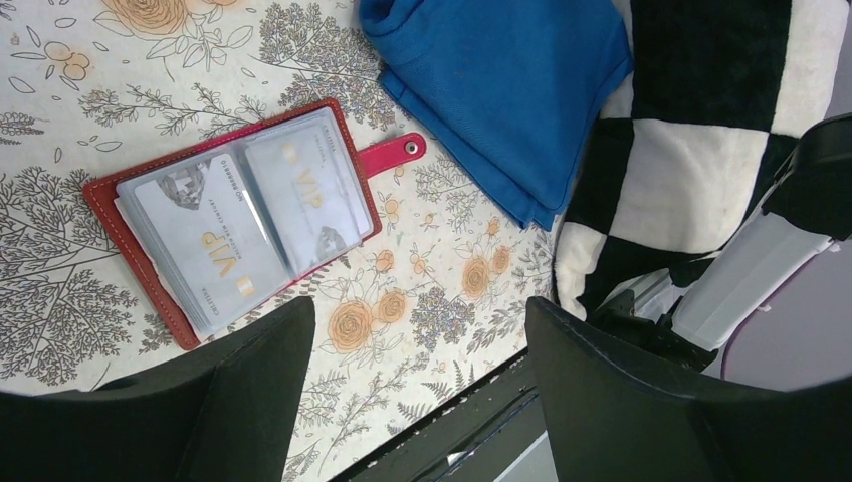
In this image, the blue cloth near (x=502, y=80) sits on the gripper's right.
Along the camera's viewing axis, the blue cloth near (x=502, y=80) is 37.7 centimetres out.
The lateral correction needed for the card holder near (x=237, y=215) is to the left.
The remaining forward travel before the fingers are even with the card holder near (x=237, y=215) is 9.4 centimetres.
